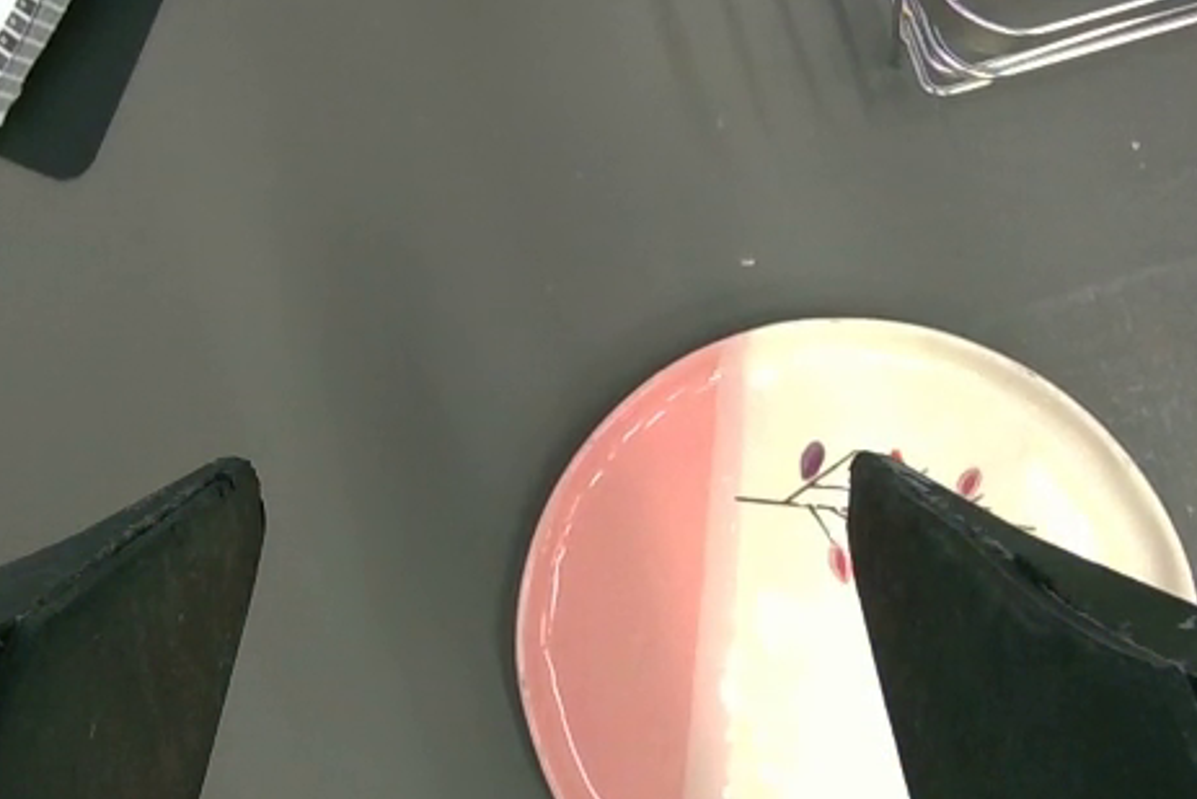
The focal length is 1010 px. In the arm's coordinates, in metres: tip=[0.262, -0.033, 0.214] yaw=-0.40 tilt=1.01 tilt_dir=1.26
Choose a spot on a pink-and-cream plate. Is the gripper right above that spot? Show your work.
Pink-and-cream plate: at (740, 660)
Where the gripper would land: (638, 481)
Offset right in the image ≈ 0.032 m
Offset up in the image ≈ -0.058 m
Image right, in the arm's axes = (cos(yaw), sin(yaw)) = (cos(-0.40), sin(-0.40)) = (0.921, -0.389)
Image up, in the arm's axes = (-sin(yaw), cos(yaw)) = (0.389, 0.921)
Move = offset right × image right + offset up × image up = 0.032 × (0.921, -0.389) + (-0.058) × (0.389, 0.921) = (0.007, -0.066) m
New position = tip + move = (0.262, -0.033) + (0.007, -0.066) = (0.269, -0.099) m
Length of the move = √(0.007² + (-0.066)²) = 0.066 m
Lined up (within 0.02 m)? 0.066 ≥ 0.02, so no
